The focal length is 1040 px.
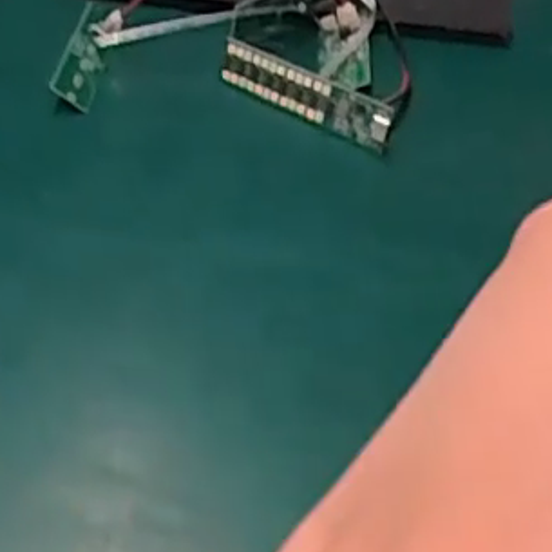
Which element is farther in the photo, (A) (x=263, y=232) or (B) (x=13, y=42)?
(B) (x=13, y=42)

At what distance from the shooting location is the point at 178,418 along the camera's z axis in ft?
0.88

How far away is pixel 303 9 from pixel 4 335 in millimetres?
245

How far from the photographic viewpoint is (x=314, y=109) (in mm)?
396

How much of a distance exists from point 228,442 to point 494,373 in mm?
105

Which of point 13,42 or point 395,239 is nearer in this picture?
point 395,239

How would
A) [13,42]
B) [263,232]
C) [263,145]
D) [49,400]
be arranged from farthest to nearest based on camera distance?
[13,42] > [263,145] > [263,232] > [49,400]

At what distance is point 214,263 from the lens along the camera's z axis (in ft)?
1.05

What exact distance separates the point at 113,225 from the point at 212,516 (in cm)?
12.0

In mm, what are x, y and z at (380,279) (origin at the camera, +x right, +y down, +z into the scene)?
(32, 1, 325)

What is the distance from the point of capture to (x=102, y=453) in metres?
0.25

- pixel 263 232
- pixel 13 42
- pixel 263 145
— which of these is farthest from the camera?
pixel 13 42

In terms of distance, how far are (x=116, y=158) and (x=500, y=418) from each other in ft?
0.76

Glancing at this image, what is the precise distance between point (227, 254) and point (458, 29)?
203 millimetres

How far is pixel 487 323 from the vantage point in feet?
0.61

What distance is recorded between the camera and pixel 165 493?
24.7 centimetres

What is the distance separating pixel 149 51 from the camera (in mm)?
434

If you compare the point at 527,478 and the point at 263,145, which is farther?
the point at 263,145

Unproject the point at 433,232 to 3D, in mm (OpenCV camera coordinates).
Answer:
(52, -14, 347)

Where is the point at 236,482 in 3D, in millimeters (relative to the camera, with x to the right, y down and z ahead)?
(-10, 50, 252)

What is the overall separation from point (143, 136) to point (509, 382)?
24.4 cm

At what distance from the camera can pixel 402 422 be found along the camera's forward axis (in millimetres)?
175

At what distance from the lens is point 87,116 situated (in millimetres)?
393
